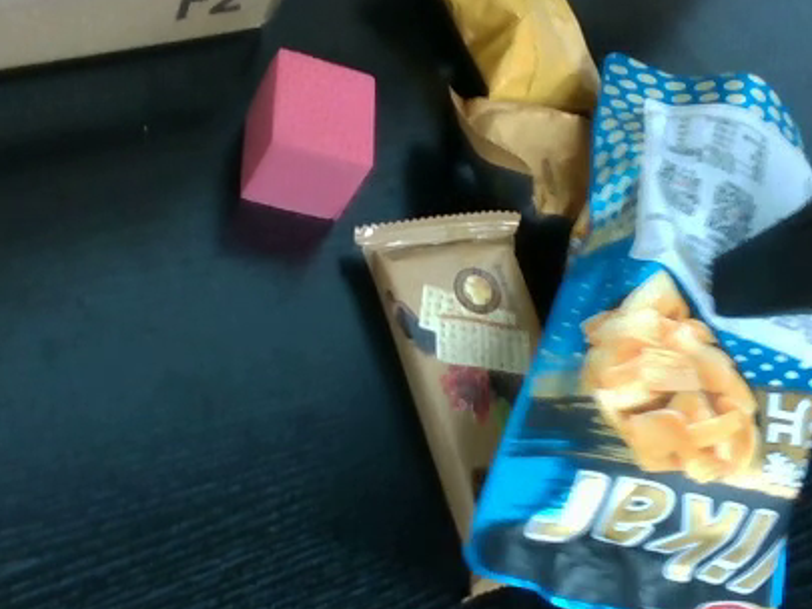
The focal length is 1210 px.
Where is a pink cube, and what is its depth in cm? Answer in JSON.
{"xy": [309, 131], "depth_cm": 40.6}
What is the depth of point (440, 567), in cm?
40.4
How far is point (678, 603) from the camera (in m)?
0.392
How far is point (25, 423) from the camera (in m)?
0.370
